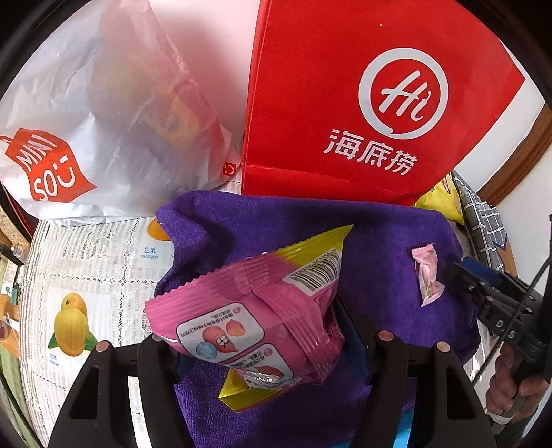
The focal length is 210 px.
Query: Out of the spot at pixel (232,119) and the spot at pixel (329,344), which is closer in? Answer in JSON.
Result: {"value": "spot at pixel (329,344)"}
Query: How far back from the lens is the spot at pixel (194,162)? In cm, please. Answer in JSON.
Result: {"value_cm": 16.7}
Query: please estimate depth for the spot at pixel (387,106)
In cm, please. Answer in JSON.
Result: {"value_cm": 12.0}
